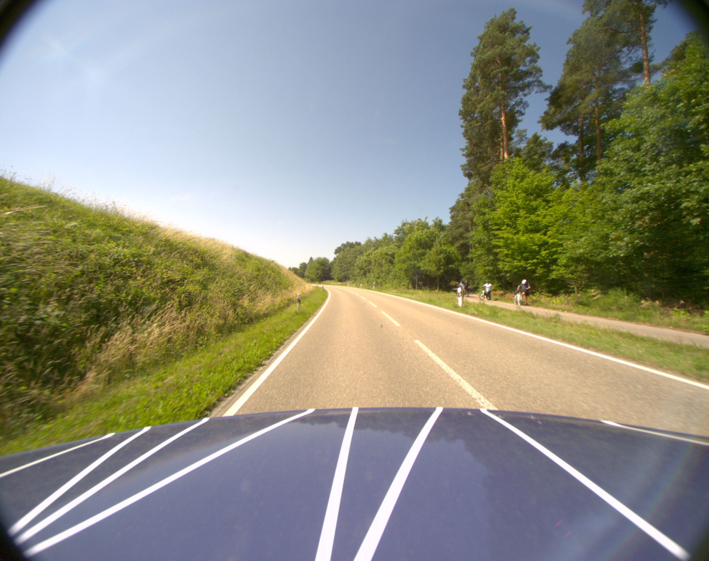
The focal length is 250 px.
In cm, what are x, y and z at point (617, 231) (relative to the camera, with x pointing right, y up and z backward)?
(1278, 253, -1215)

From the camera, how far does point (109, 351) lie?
14.2 ft

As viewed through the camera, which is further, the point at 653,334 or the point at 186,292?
the point at 653,334

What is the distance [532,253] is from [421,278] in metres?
19.5

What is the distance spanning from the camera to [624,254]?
11527mm

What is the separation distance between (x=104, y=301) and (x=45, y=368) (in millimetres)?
2144

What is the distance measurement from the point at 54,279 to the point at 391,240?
7046cm

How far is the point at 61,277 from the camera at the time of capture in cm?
474

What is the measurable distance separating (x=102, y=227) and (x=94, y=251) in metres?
2.67

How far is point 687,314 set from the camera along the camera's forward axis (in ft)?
31.8

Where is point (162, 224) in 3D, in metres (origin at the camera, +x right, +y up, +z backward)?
(-8.99, 2.72, -11.59)

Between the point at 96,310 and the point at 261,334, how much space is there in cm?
371

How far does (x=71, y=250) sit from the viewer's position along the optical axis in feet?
19.0

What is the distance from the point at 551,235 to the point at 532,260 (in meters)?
1.98

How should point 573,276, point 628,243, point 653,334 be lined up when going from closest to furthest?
point 653,334 < point 628,243 < point 573,276

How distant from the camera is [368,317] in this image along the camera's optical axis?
11.2 m

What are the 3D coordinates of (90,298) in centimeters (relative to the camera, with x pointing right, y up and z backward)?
(-542, -31, -509)

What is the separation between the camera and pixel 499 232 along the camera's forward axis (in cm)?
2014

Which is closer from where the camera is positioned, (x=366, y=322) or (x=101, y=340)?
(x=101, y=340)

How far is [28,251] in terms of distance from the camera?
193 inches

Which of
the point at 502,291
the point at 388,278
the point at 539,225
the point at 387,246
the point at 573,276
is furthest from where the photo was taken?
the point at 387,246

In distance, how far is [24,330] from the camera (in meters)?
3.91

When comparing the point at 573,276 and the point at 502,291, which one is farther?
the point at 502,291
